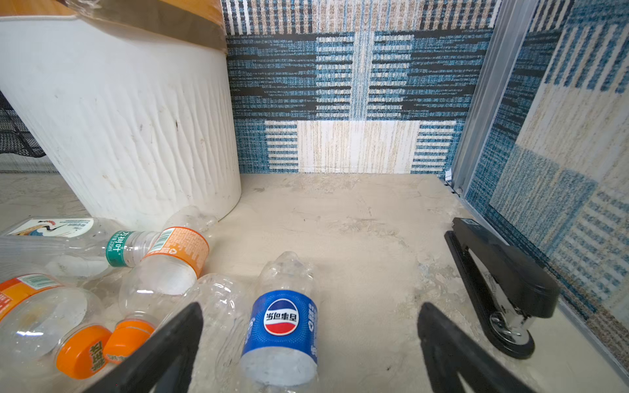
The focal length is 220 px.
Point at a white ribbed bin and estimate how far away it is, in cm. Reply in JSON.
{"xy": [119, 94], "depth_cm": 21.9}
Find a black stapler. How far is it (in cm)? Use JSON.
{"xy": [512, 290], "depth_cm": 19.0}
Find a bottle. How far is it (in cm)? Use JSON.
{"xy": [75, 339], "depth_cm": 16.8}
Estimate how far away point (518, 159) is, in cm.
35.3
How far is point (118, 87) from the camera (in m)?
0.216
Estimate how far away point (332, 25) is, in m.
0.387
